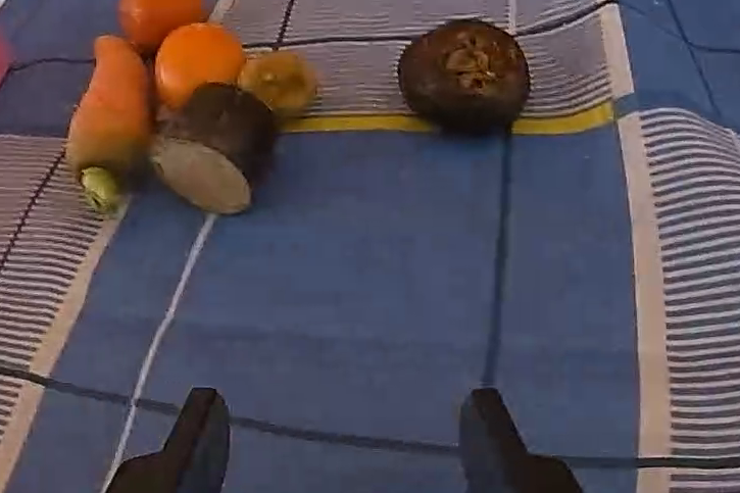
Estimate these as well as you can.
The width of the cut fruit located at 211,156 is 33 millimeters.
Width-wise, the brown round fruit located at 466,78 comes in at 42 millimeters.
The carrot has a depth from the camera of 203 millimeters.
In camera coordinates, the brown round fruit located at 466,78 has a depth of 187 millimeters.
